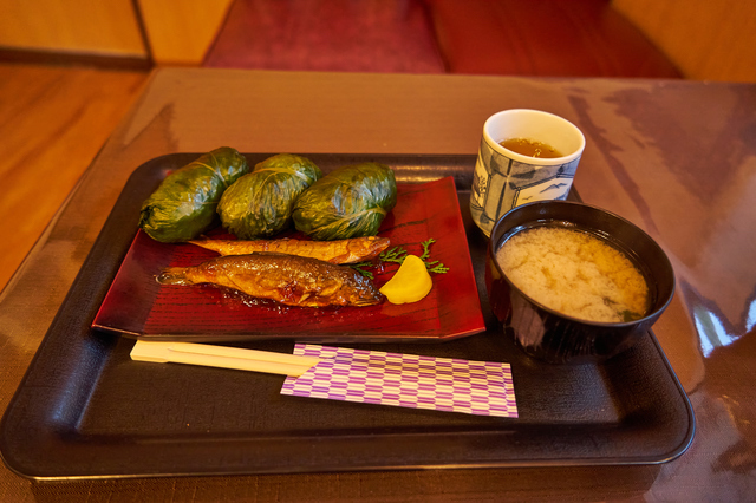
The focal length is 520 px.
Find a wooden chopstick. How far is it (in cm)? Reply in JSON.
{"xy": [221, 357], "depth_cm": 28.6}
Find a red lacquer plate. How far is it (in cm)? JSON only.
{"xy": [305, 322], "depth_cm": 30.7}
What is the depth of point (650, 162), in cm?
46.7
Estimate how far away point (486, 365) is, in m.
0.288
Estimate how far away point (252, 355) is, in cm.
28.6
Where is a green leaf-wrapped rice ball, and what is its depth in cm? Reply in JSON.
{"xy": [191, 196], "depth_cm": 35.0}
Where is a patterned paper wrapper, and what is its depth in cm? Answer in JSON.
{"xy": [406, 381], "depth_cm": 27.9}
